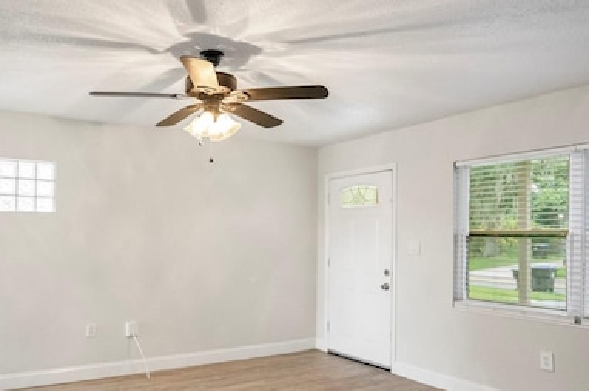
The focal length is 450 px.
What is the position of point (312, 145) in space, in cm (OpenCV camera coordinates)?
(19, -62, 581)

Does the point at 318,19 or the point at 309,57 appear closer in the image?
the point at 318,19

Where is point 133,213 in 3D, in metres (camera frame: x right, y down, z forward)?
(-1.69, 0.18, 4.50)

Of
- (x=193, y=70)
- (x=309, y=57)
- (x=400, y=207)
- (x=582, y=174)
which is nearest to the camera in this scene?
(x=193, y=70)

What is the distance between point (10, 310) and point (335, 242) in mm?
3661

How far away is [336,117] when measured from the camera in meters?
4.44

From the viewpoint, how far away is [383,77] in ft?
11.1

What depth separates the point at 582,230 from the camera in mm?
3688

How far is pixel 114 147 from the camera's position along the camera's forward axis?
4.44 m

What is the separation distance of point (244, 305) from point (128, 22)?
3.60 metres

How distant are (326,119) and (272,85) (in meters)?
1.16

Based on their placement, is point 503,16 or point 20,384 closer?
point 503,16

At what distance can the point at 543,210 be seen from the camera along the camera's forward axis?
155 inches

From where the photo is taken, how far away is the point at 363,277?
5259 mm

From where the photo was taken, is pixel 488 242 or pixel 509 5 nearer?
pixel 509 5

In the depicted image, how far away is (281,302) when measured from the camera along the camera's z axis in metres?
5.49

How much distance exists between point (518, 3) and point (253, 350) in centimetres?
419

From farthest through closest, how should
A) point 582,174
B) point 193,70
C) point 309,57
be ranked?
point 582,174
point 309,57
point 193,70

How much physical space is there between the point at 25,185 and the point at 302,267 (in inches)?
131

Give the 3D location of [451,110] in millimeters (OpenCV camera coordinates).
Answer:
(1360, -749, 4302)

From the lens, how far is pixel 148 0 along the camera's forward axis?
2157mm

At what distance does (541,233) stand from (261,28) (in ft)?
9.31

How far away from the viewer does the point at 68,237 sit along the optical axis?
13.5ft
